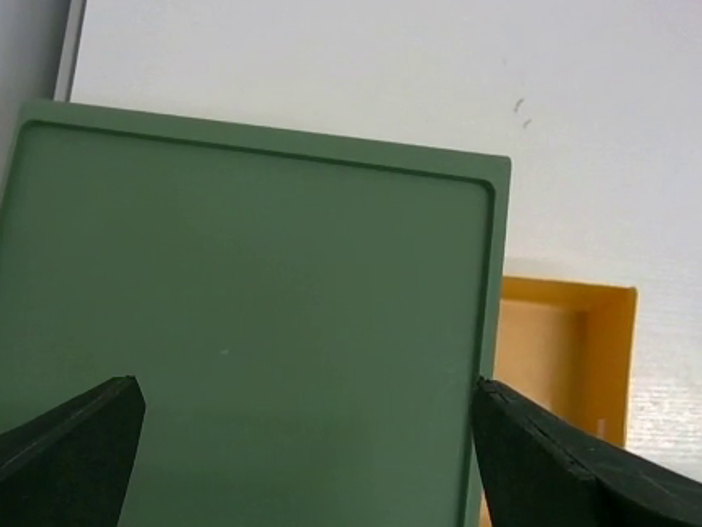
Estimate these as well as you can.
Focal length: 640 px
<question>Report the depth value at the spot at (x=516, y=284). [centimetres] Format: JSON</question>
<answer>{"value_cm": 43}</answer>
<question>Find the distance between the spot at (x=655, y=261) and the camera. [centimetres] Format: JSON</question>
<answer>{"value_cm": 48}</answer>
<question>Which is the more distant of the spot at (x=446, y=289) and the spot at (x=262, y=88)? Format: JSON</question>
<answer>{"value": "spot at (x=262, y=88)"}</answer>
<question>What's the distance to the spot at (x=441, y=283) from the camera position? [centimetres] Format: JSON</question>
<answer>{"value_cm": 25}</answer>
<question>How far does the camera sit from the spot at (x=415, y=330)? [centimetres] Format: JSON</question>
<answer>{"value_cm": 24}</answer>
